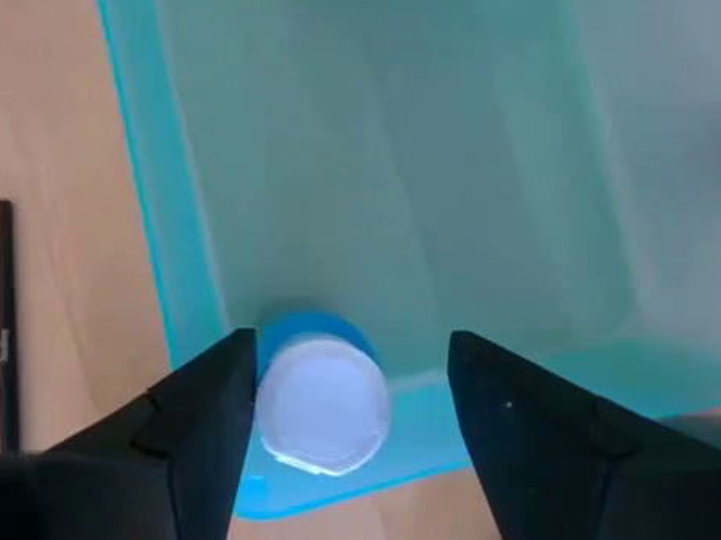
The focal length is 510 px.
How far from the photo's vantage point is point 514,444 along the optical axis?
8.2cm

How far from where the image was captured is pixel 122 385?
0.615 feet

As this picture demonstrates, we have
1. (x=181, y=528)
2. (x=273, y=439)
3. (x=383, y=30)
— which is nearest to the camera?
(x=181, y=528)

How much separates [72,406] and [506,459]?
16.9 centimetres

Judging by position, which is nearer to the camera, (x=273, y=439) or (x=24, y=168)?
(x=273, y=439)

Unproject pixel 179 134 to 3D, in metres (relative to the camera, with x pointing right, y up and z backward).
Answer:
(-0.071, 0.053, -0.192)

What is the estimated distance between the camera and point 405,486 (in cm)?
20.5

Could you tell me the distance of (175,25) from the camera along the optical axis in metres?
0.192

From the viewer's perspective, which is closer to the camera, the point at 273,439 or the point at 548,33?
the point at 273,439

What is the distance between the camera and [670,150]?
0.736ft

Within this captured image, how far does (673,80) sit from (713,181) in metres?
0.046

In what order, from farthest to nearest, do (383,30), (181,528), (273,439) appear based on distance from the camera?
(383,30) → (273,439) → (181,528)

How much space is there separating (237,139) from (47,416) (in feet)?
0.426

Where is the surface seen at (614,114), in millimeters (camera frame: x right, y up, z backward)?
(105, 65, -221)

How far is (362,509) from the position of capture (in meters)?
0.202

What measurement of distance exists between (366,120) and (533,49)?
7.7cm

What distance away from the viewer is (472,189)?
21.0 cm

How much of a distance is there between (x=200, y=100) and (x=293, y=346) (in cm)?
13.3

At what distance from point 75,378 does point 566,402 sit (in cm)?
17.8

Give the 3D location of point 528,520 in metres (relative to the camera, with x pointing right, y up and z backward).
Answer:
(0.025, -0.038, -0.079)

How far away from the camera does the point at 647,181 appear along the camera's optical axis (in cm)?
22.3

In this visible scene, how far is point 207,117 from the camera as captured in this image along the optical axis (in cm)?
19.4

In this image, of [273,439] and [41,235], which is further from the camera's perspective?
[41,235]
